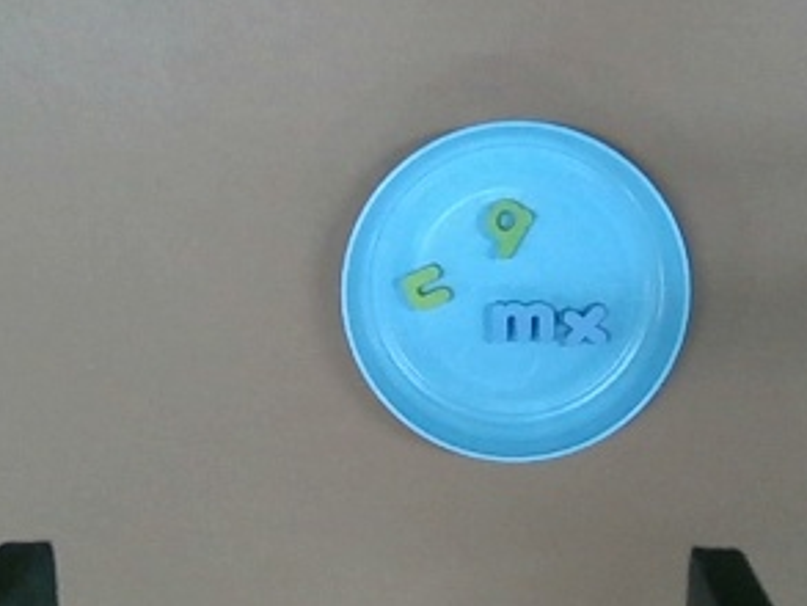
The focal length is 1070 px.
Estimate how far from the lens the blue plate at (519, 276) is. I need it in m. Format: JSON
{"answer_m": 0.633}
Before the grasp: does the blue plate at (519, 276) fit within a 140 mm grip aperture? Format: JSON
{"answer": false}
